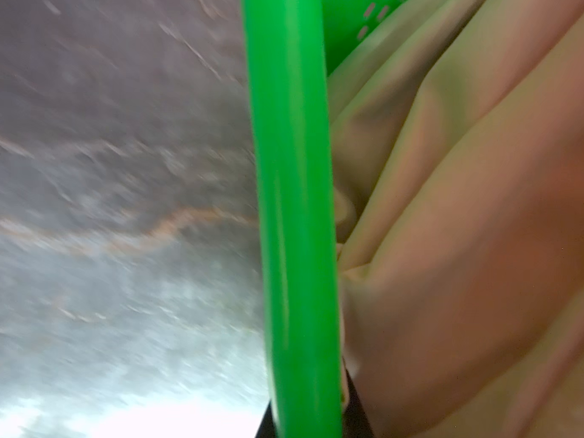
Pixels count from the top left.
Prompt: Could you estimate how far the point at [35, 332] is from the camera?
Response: Close to 12.5 cm.

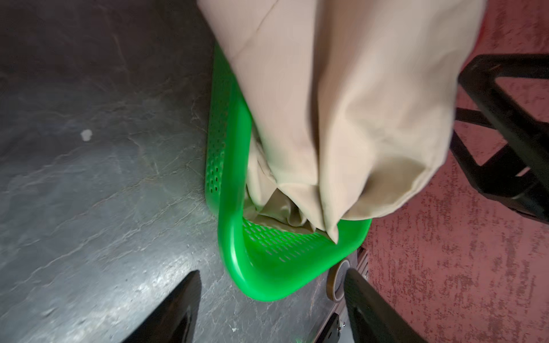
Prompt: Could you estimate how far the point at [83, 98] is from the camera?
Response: Close to 13.2 cm.

